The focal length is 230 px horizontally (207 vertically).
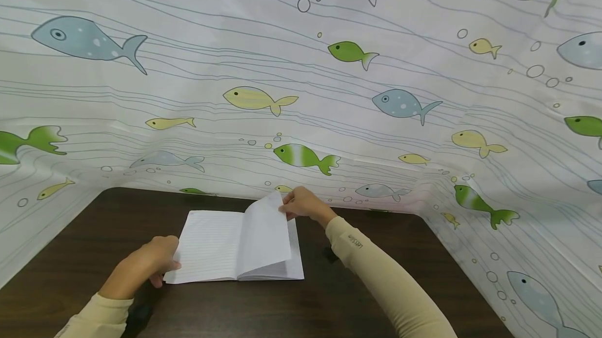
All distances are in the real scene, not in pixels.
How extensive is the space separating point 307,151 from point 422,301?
0.402 m

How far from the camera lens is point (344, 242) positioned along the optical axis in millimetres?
394

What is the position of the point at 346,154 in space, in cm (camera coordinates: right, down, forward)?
(11.7, -4.2, 58.1)

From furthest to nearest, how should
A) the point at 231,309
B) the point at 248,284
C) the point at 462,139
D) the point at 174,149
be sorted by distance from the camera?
the point at 462,139 → the point at 174,149 → the point at 248,284 → the point at 231,309

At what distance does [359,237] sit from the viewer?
1.317 ft

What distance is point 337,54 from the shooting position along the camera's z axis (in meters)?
0.431

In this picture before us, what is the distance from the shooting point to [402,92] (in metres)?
0.493

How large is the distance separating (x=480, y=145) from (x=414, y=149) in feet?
0.659

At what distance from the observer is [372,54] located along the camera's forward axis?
44.4cm

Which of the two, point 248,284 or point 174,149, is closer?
point 248,284

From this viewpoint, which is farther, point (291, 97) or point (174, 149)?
point (174, 149)

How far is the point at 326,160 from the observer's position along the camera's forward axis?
0.593 meters

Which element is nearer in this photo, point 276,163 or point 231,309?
point 231,309

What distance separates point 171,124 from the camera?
462 mm

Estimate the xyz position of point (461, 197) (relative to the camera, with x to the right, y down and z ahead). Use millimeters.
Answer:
(460, 91, 642)

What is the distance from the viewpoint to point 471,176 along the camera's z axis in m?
0.637

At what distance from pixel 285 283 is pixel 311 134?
0.384m

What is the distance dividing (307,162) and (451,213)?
19.67 inches

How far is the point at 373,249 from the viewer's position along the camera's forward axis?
379mm

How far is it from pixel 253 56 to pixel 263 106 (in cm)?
10.8

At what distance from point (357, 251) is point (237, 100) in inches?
15.12

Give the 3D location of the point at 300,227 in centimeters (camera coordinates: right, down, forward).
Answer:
(-0.1, 18.5, 65.0)

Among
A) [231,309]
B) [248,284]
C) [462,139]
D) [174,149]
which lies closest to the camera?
[231,309]
